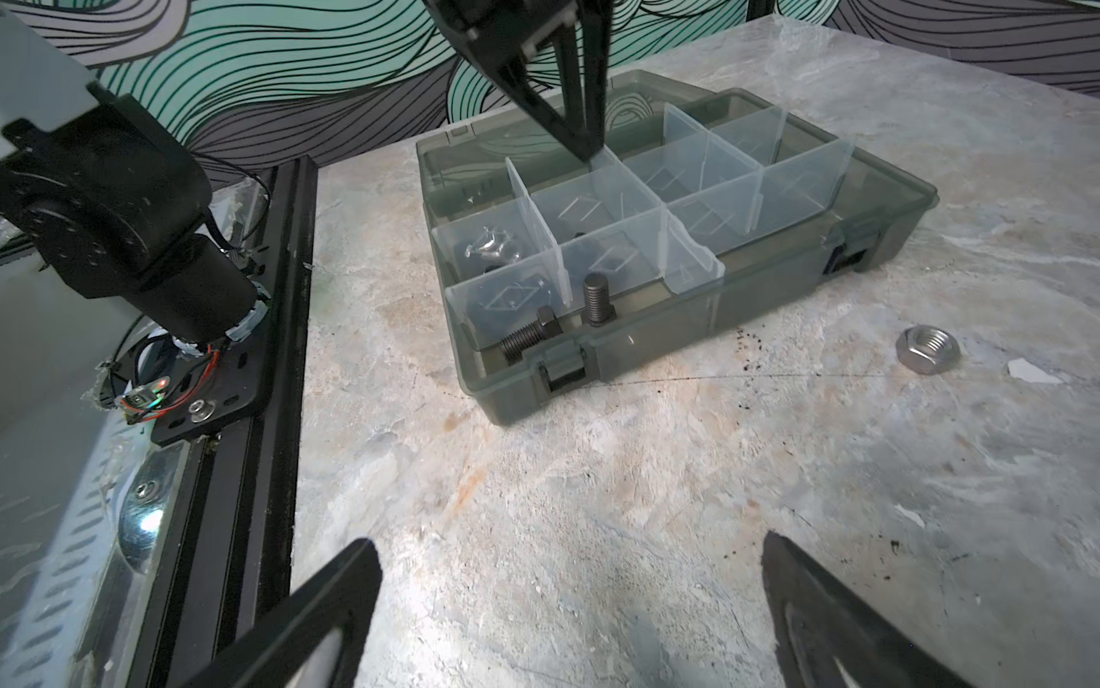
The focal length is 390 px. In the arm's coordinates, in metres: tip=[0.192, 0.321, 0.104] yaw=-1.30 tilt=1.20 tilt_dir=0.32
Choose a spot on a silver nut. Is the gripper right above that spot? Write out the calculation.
Silver nut: at (930, 352)
Spot straight below the gripper: (589, 622)
Error right in the image ≈ 0.192 m
Error up in the image ≈ 0.108 m
Image right, in the arm's axes = (cos(yaw), sin(yaw)) = (cos(-1.30), sin(-1.30)) = (0.267, -0.964)
Image up, in the arm's axes = (-sin(yaw), cos(yaw)) = (0.964, 0.267)
Move = error right × image right + error up × image up = 0.192 × (0.267, -0.964) + 0.108 × (0.964, 0.267) = (0.155, -0.156) m
New position = tip + move = (0.192, 0.321) + (0.155, -0.156) = (0.347, 0.165) m
Length of the move = √(0.155² + (-0.156)²) = 0.220 m
Lined up (within 0.02 m)? 0.220 ≥ 0.02, so no
